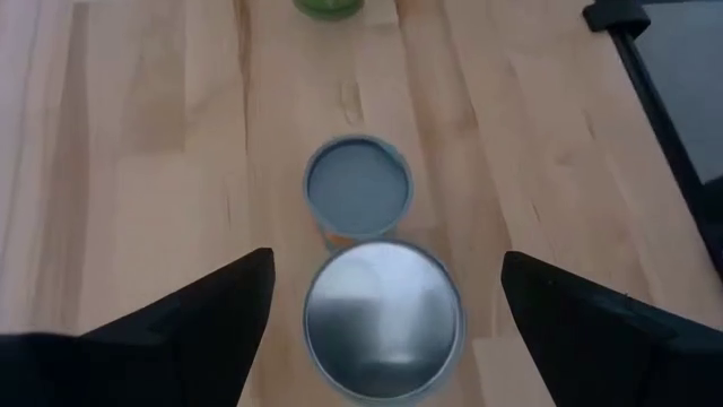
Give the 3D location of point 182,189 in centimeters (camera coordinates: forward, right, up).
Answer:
(26.3, -13.1, 1.3)

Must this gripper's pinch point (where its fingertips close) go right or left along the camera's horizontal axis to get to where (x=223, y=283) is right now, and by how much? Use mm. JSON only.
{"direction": "left", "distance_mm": 40}

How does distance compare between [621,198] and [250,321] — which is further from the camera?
[621,198]

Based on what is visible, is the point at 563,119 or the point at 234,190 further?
the point at 563,119

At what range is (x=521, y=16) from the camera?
1.125ft

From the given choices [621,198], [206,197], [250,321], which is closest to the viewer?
[250,321]

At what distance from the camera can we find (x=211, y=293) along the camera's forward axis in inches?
2.88

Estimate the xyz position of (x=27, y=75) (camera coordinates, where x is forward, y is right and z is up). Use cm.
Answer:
(28.7, -26.6, 10.4)

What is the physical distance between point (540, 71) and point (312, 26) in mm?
206

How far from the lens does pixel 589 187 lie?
0.29m

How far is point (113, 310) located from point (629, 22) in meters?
0.50

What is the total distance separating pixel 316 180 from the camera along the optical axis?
0.22 meters

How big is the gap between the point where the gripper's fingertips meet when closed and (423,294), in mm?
54

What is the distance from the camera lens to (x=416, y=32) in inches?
12.88

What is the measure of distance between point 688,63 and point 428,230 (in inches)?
11.90

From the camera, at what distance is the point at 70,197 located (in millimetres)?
255

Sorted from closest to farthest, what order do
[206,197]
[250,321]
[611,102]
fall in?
[250,321] < [206,197] < [611,102]

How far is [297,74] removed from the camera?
0.30 metres

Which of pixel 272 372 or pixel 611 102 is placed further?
pixel 611 102

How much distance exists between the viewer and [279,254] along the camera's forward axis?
253 millimetres

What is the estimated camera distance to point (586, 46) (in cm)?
33.8

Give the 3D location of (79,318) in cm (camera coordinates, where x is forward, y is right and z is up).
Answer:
(23.0, -18.1, -7.1)

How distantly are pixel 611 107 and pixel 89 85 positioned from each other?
0.43m

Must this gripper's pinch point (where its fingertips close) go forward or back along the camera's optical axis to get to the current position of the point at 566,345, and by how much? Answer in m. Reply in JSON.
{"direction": "back", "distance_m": 0.029}

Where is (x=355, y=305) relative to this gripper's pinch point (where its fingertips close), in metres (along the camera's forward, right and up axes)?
(0.045, -0.014, -0.023)

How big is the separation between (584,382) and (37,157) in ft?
1.14

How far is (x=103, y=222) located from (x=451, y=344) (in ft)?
0.80
